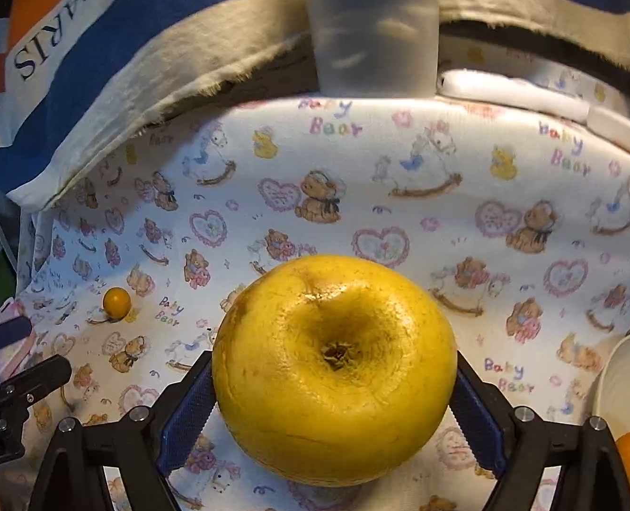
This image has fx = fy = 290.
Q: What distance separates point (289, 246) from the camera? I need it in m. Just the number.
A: 0.202
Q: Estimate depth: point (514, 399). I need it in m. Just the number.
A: 0.130
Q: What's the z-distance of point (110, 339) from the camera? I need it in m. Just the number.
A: 0.200
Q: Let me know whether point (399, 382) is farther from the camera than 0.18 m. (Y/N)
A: N
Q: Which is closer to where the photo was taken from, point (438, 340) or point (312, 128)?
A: point (438, 340)
